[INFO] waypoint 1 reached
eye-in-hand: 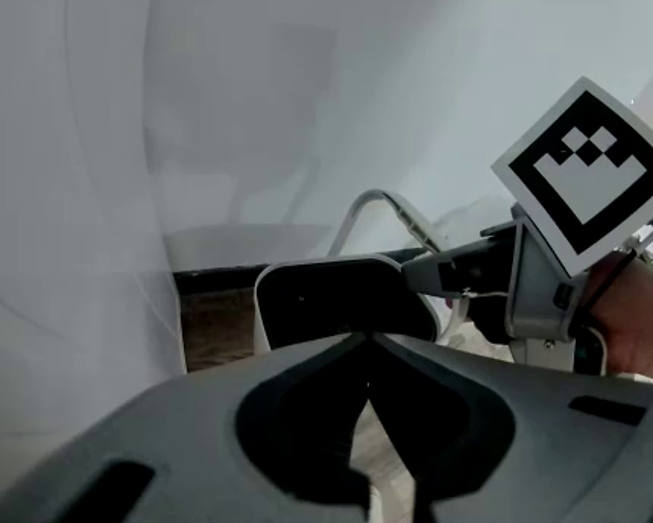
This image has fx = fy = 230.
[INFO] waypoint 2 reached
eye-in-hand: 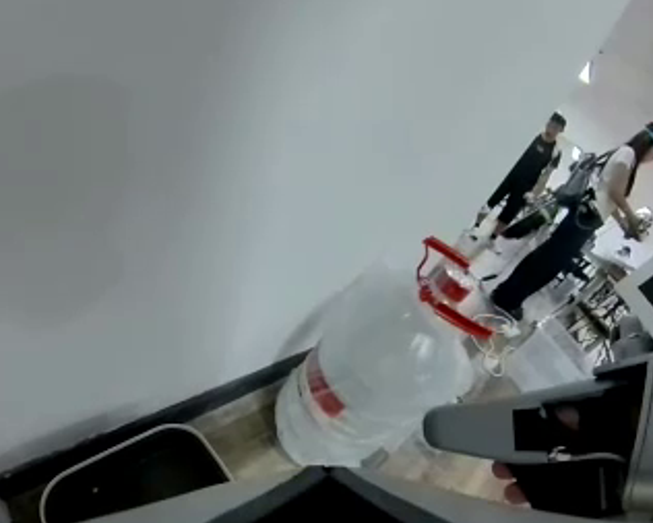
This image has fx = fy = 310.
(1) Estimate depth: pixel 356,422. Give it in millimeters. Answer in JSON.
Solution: {"estimate_mm": 512}
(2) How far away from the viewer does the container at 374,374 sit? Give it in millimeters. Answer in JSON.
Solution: {"estimate_mm": 484}
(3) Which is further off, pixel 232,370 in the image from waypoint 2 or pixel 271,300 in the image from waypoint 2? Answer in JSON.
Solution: {"estimate": "pixel 232,370 in the image from waypoint 2"}
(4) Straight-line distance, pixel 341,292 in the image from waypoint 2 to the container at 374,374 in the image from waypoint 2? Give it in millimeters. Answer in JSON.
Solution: {"estimate_mm": 212}
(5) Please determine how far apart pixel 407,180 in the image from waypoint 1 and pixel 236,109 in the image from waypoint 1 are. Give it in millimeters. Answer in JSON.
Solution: {"estimate_mm": 305}
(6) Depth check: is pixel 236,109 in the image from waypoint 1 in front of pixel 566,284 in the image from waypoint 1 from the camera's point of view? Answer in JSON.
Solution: {"estimate": false}
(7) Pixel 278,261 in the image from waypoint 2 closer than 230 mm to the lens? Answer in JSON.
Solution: {"estimate": false}
